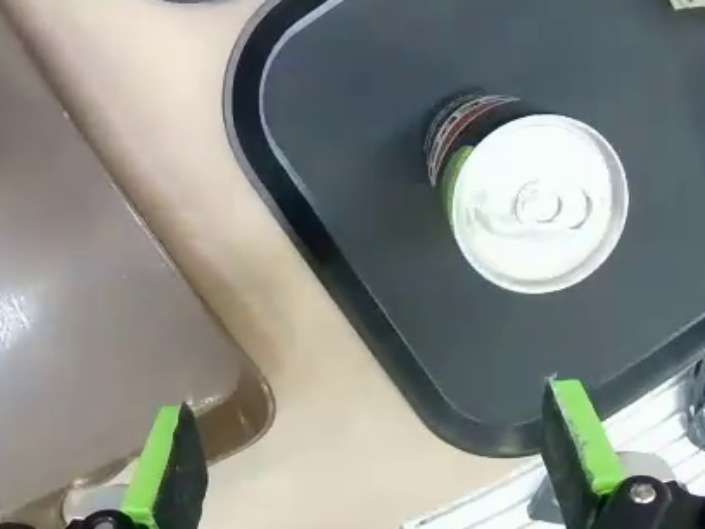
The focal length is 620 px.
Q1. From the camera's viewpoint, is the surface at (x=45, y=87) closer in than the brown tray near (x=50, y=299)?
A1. Yes

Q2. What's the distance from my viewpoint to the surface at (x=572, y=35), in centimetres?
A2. About 26.2 cm

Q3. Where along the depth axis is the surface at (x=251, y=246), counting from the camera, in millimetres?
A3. About 302 mm

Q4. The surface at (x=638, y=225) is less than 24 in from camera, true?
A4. Yes

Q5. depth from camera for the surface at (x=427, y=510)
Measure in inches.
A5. About 13.9 in

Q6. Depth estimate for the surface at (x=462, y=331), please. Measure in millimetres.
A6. About 311 mm

